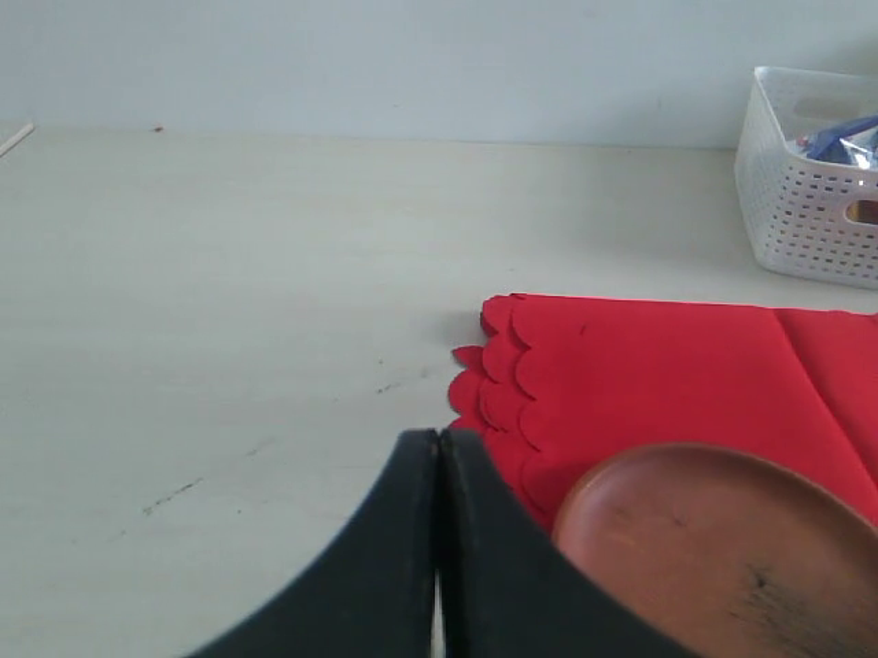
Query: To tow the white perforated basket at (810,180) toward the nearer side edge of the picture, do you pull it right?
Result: yes
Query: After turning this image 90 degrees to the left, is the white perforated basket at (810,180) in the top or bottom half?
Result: top
